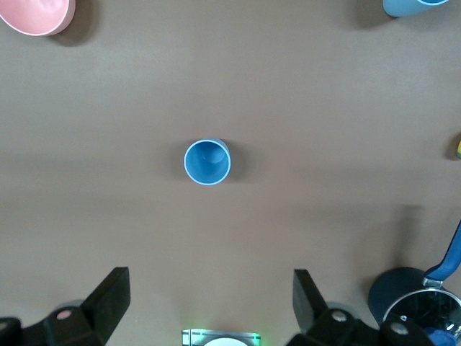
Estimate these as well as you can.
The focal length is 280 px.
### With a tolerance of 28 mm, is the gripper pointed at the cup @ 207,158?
Nope

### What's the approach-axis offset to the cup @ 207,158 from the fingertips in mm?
419 mm

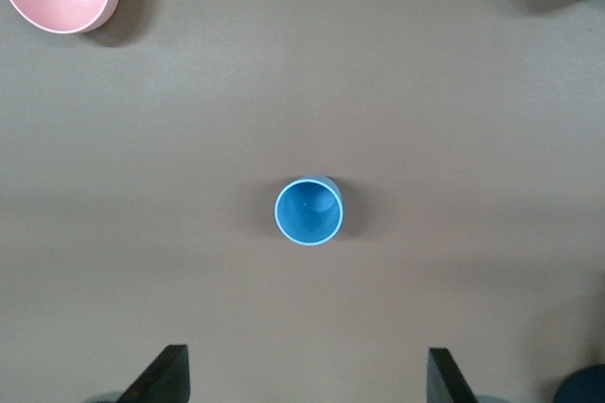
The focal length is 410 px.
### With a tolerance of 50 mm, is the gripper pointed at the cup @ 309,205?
Yep

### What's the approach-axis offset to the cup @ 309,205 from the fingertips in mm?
414 mm

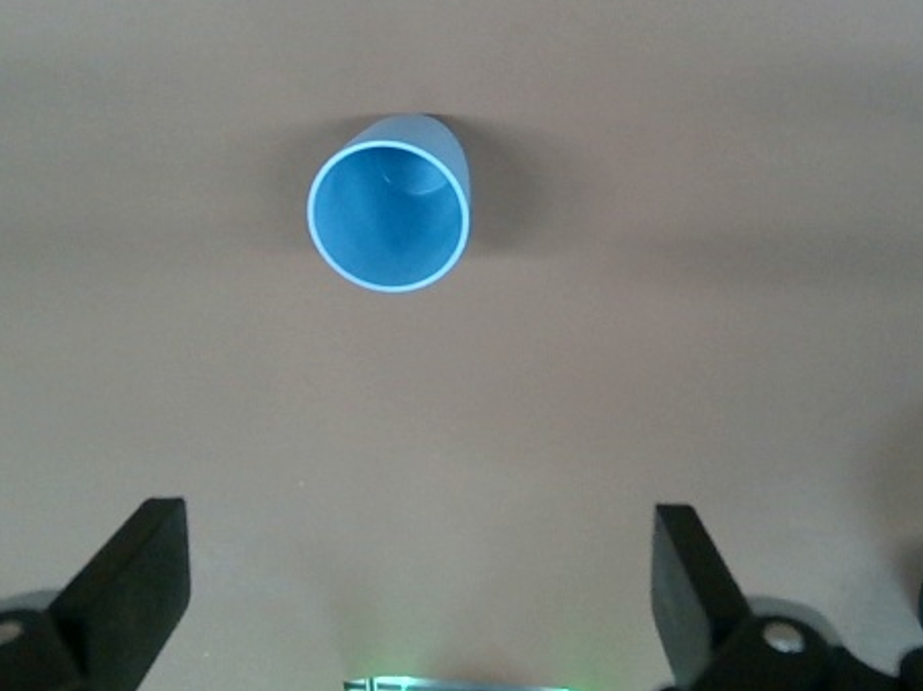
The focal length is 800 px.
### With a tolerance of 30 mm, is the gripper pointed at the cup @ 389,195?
Nope

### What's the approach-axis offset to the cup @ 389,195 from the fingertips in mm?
326 mm

